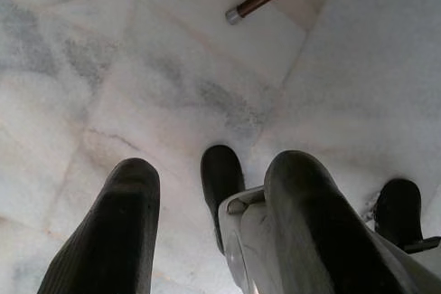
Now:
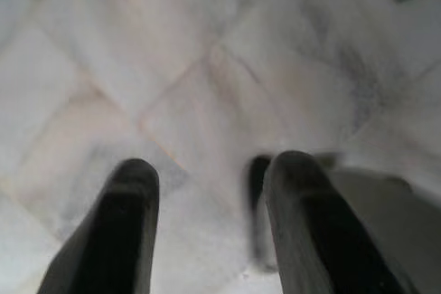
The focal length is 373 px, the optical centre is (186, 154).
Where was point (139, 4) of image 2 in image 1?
[1, 122]
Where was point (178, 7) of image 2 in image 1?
[37, 110]
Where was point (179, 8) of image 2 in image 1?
[38, 111]
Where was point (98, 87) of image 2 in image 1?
out of view
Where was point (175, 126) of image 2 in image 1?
[80, 219]
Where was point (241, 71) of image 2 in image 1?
[118, 145]
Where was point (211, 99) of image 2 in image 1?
[103, 182]
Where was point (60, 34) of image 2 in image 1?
out of view
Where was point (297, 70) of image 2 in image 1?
[169, 123]
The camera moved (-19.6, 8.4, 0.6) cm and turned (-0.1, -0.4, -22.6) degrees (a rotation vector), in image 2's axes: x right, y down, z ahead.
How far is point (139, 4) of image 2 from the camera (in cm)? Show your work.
Same point in image 1: (1, 122)
Lens distortion: small
With the camera's turn undone = (1, 122) rotated by (0.1, 0.4, 22.6) degrees = (31, 54)
Parallax in x = 31 - 139 = -108 px
Pixels from centre = 31 - 186 = -155 px
Depth = (focal length * move right - pixels from centre * move ahead) / parallax = (373 * (-19.6) - (-155) * 0.6) / (-108) = (-7310.8 - (-93)) / (-108) = -7217.8 / (-108) = 66.8 cm
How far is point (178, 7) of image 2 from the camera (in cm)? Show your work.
Same point in image 1: (37, 110)
Lens distortion: small
With the camera's turn undone = (37, 110) rotated by (0.1, 0.4, 22.6) degrees = (68, 56)
Parallax in x = 68 - 178 = -110 px
Pixels from centre = 68 - 186 = -118 px
Depth = (focal length * move right - pixels from centre * move ahead) / parallax = (373 * (-19.6) - (-118) * 0.6) / (-110) = (-7310.8 - (-70.8)) / (-110) = -7240 / (-110) = 65.8 cm
